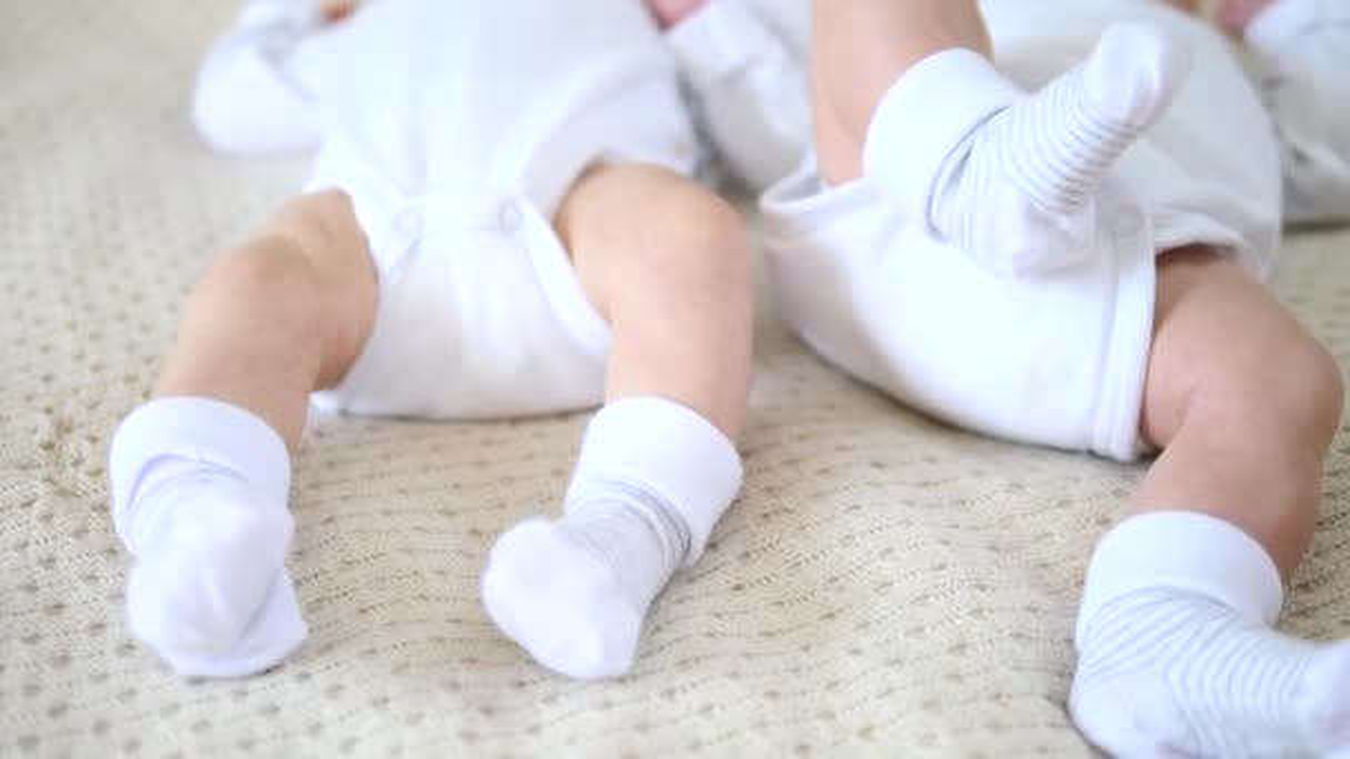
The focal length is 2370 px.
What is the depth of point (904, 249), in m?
0.754
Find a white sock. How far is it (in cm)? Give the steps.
Location: (1018, 147)
Edge pixels: (891, 194), (1184, 78)
Size in pixels = √((1184 - 891)² + (194 - 78)²) = 315 px
Physical size ≈ 9.0 cm
Distance from the camera = focal length × physical size / size in pixels = 2370 × 9.0 / 315 = 67.7 cm
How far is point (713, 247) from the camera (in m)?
0.741
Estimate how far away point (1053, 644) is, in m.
0.657
